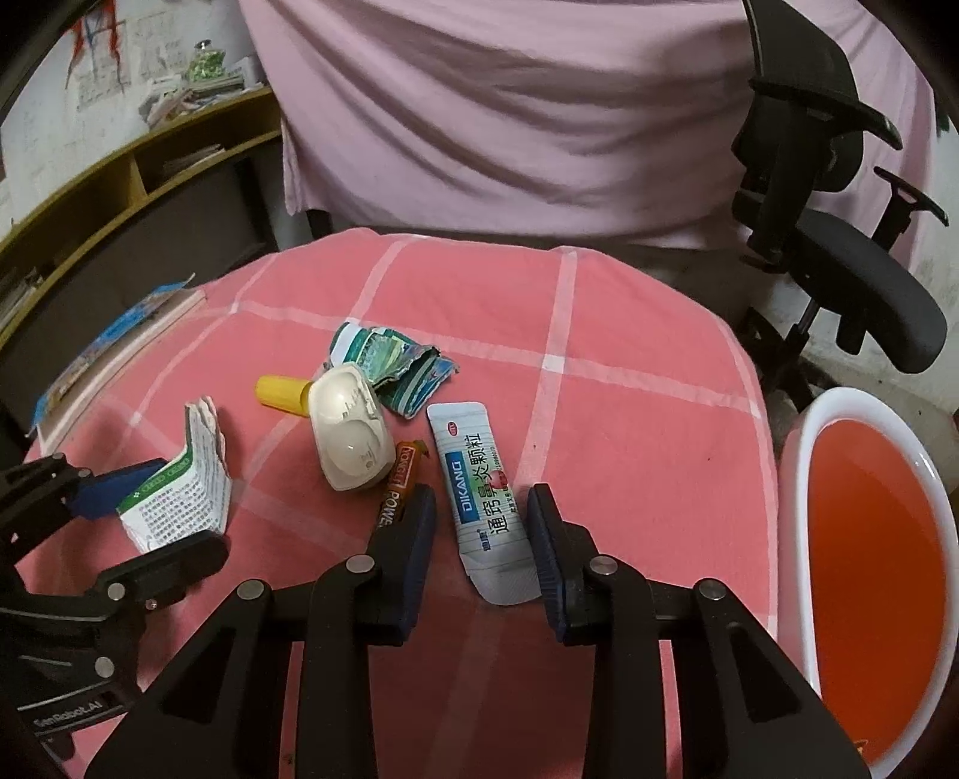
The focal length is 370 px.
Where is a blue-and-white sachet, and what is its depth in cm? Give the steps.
Pixel: (486, 498)
Edge pixels: (452, 512), (512, 493)
Apparent size = sqrt((512 - 452)^2 + (512 - 493)^2) = 63 px
Actual size ≈ 2.0 cm
Depth = focal length * actual size / apparent size = 370 * 2.0 / 63 = 11.7 cm
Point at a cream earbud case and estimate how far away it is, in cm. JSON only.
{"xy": [348, 444], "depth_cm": 12.1}
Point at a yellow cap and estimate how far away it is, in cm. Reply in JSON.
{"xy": [282, 393], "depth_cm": 13.9}
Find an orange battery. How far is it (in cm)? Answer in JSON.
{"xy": [399, 480], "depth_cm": 11.8}
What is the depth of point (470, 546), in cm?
10.5
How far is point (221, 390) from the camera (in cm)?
15.3
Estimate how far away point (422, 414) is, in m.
0.14
